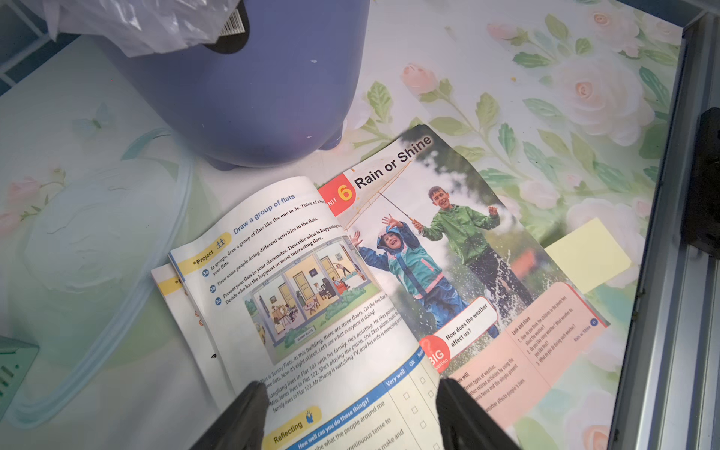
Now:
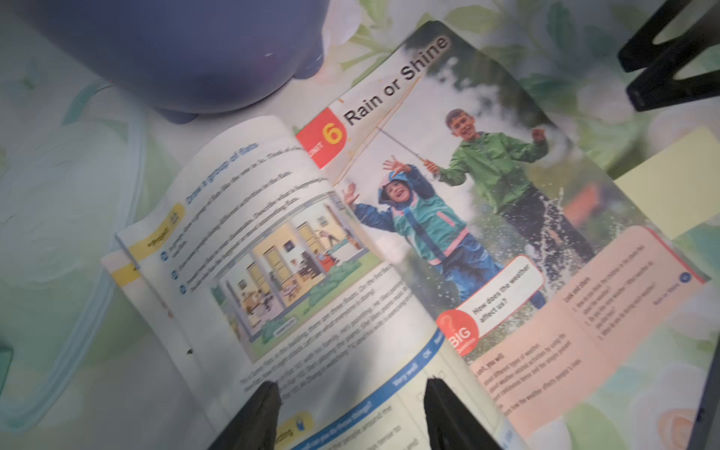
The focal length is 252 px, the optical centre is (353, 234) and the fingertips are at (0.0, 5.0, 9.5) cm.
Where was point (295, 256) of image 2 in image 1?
[317, 280]
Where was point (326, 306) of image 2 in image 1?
[338, 320]
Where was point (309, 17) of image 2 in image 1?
[338, 112]
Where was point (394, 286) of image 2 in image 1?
[389, 310]
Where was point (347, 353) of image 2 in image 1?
[352, 358]
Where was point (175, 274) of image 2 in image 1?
[213, 288]
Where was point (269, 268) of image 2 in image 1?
[296, 288]
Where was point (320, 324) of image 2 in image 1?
[333, 334]
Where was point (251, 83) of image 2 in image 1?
[290, 152]
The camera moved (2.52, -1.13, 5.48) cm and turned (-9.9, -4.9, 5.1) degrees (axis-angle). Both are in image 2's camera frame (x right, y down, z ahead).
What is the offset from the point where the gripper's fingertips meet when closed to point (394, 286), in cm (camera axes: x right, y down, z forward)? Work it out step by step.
Same point in image 1: (389, 310)
Lens distortion: small, but non-square pixels can throw off triangulation
Estimated depth ≈ 16.8 cm
Right of the camera ≈ 2.7 cm
Down from the camera ≈ 3.2 cm
From the fingertips = (right, down, depth) - fingertips = (2.7, 3.2, 16.8) - (0.0, 5.0, 9.5) = (2.7, -1.8, 7.3) cm
Is that point where the fingertips would close? no
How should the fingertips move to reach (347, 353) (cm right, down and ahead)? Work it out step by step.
Same point in image 1: (352, 358)
Lens distortion: small
Without the rotation = (352, 358) rotated by (9.9, 4.9, -5.1) degrees = (381, 307)
Shift in y = 307 - 353 = -46 px
Pixels from centre = 307 - 234 = 73 px
Depth = (focal length × move down - pixels from centre × move ahead) / shift = (252 × (-1.13) - 73 × 5.48) / (-46) = (-284.76 - 400.04) / (-46) = -684.8 / (-46) = 14.9 cm
Right of the camera ≈ -0.4 cm
Down from the camera ≈ 6.6 cm
From the fingertips = (right, down, depth) - fingertips = (-0.4, 6.6, 14.9) - (0.0, 5.0, 9.5) = (-0.4, 1.6, 5.4) cm
Is that point where the fingertips would close? no
